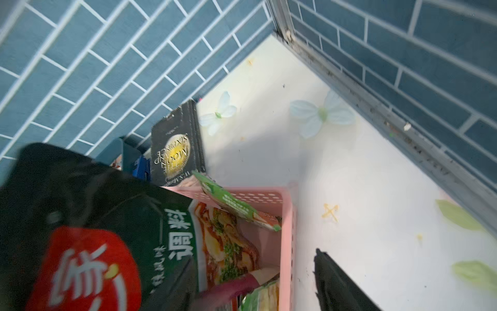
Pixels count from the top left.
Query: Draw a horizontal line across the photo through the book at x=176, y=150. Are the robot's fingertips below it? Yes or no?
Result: Yes.
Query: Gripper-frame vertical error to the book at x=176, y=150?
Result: In the end effector's frame, the vertical correction needed to align with the book at x=176, y=150 is 8.1 centimeters down.
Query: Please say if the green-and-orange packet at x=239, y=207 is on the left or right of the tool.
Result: Hmm, left.
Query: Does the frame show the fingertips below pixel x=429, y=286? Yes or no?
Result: No.
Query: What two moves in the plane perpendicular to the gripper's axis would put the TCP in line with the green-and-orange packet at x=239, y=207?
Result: The gripper should go 1.4 centimeters to the left and 4.2 centimeters down.
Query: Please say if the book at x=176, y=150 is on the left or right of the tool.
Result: Hmm, left.
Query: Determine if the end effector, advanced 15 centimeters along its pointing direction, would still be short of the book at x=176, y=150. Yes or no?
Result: Yes.
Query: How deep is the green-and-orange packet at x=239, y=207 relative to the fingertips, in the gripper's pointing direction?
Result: About 9.0 centimeters along the axis.
